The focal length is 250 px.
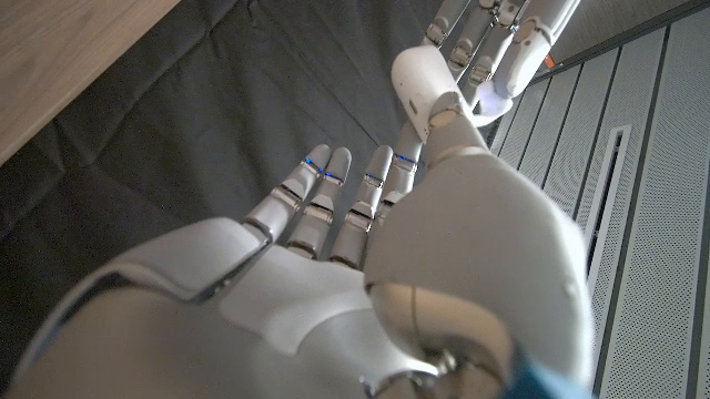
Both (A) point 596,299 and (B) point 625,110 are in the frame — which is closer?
(A) point 596,299

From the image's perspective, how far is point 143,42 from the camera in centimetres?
39.0

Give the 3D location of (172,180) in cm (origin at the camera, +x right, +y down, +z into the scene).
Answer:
(-31.2, -4.3, 41.1)

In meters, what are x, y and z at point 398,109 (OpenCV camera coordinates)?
(0.109, -0.254, 0.684)

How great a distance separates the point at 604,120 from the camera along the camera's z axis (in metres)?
1.364

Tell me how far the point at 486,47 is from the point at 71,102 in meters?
0.538

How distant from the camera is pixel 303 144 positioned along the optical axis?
53.0 centimetres

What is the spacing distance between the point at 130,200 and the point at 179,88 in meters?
0.186

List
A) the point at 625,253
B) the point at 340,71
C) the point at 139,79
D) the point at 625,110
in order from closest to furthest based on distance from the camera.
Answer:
the point at 139,79 → the point at 340,71 → the point at 625,253 → the point at 625,110

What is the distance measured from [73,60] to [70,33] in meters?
0.036

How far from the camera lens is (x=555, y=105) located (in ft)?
5.515

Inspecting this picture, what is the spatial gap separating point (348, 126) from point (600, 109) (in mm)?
1669

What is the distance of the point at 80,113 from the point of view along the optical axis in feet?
1.170

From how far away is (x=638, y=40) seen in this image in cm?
141.4

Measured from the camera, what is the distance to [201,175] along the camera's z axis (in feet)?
1.418

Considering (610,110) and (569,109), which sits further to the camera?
(569,109)

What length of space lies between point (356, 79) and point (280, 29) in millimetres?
192

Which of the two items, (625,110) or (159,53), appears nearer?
(159,53)

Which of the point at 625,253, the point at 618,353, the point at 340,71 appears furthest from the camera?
the point at 625,253

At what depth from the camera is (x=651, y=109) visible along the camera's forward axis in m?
1.199

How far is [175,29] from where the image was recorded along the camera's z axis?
1.357 ft

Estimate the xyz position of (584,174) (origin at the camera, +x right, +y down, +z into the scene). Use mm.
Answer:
(1203, -167, 1321)

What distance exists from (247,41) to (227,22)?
1.58 inches
